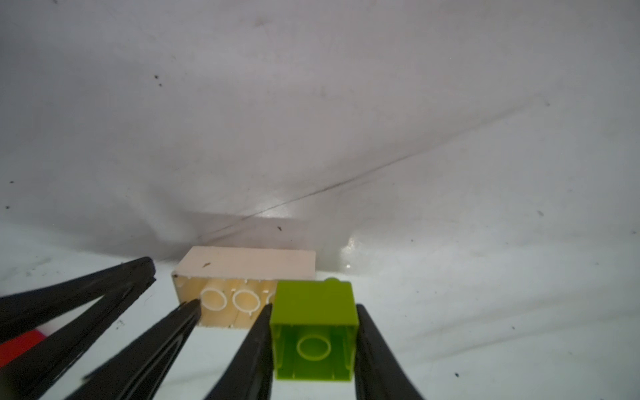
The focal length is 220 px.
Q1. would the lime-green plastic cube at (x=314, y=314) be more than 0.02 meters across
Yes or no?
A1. yes

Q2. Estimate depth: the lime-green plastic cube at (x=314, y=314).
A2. 8.2 centimeters.

